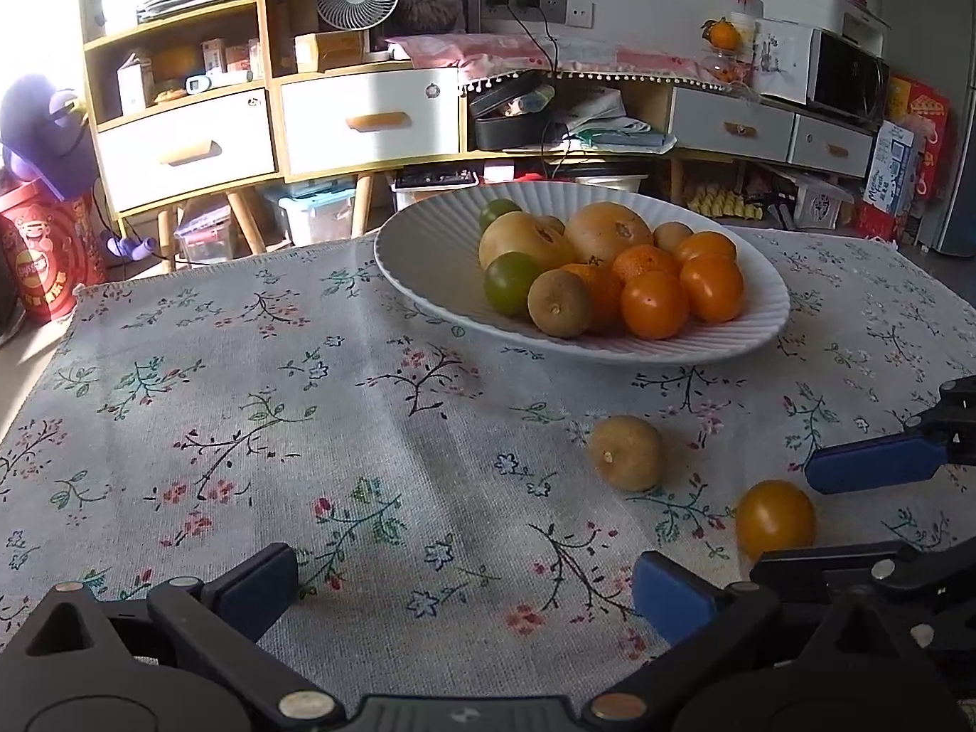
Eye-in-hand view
In this photo, the way the brown fruit near (x=624, y=445) must go, left or right, to reach the white ribbed plate near (x=427, y=250) is left.
Since the floral cloth near (x=205, y=416) won't move, the brown fruit near (x=624, y=445) must go to the left in the image to meet it.
from the camera's view, the green fruit near (x=514, y=272) is, relative to the floral cloth near (x=205, y=416), on the right.
